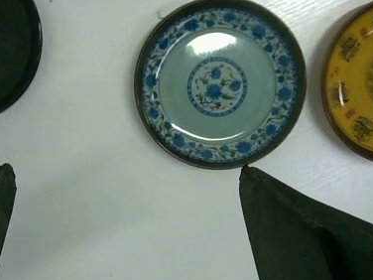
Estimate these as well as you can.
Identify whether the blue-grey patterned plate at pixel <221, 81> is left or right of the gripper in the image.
Right
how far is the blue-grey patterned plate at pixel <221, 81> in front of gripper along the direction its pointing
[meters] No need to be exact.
0.17 meters
